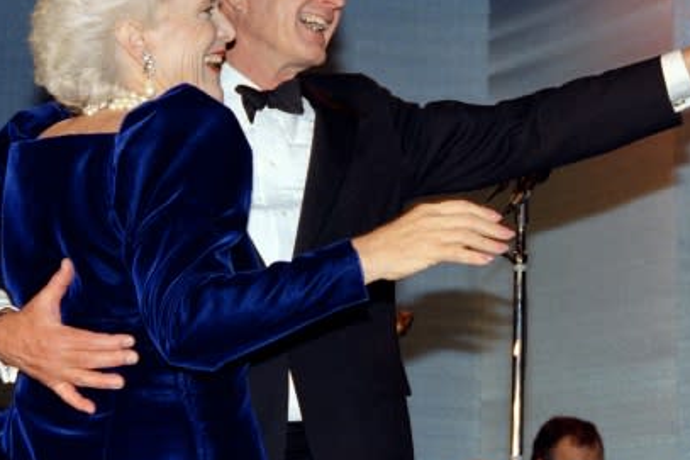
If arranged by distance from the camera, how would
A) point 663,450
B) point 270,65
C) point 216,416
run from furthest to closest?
point 663,450 → point 270,65 → point 216,416

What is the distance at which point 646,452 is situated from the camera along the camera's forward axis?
628cm

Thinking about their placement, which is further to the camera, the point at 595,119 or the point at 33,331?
the point at 595,119

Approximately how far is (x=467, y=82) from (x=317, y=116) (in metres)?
3.80

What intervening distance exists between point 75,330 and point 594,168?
460cm

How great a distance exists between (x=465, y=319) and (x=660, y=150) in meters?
1.03

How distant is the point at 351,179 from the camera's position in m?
3.09

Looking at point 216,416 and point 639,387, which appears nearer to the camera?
point 216,416

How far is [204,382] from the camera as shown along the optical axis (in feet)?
7.20

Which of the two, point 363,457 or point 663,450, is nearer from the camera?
point 363,457

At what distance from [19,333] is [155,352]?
20 cm

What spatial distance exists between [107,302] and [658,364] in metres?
4.33

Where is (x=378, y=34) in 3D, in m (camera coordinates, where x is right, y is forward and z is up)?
(0.13, 6.89, 0.78)

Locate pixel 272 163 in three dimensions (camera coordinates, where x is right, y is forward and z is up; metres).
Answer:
(-0.13, 3.13, 0.12)

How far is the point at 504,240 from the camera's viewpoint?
7.03 ft

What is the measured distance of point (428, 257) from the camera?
83.8 inches

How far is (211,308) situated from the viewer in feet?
6.72

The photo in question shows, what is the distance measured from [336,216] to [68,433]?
0.93 m

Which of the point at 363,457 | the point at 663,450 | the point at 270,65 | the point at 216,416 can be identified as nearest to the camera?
the point at 216,416

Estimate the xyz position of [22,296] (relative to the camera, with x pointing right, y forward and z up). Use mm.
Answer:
(-427, 2338, -87)

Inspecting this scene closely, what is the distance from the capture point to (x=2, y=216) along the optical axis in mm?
2350

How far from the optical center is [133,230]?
213 cm

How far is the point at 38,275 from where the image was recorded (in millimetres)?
2298
